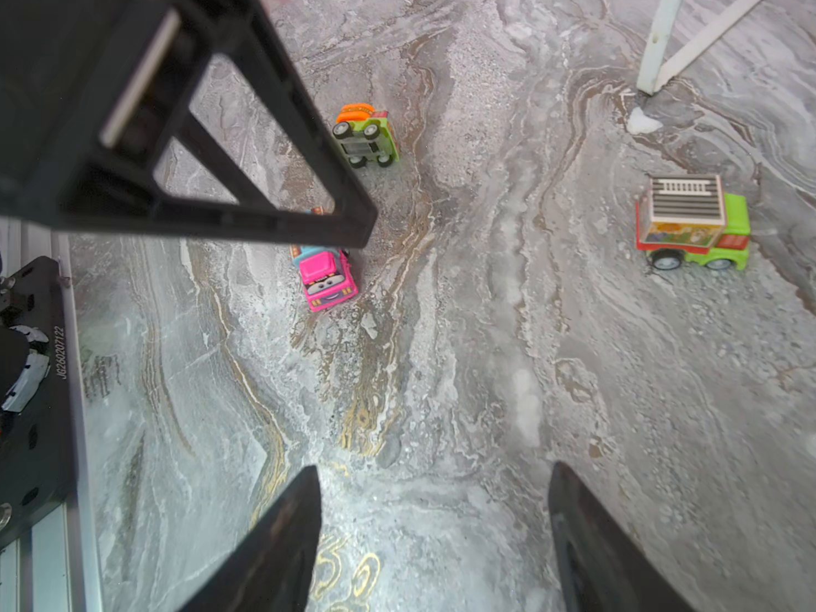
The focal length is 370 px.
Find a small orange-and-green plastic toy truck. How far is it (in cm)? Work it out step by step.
Location: (691, 220)
Edges: (693, 175), (693, 262)
Span in the image = 262 - 175 = 87 px
Real span ~ 3.9 cm
Distance from the camera = focal length * real span / span in the image = 370 * 3.9 / 87 = 16.6 cm
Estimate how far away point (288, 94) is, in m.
0.10
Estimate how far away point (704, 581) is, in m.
0.14
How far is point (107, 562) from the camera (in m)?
0.20
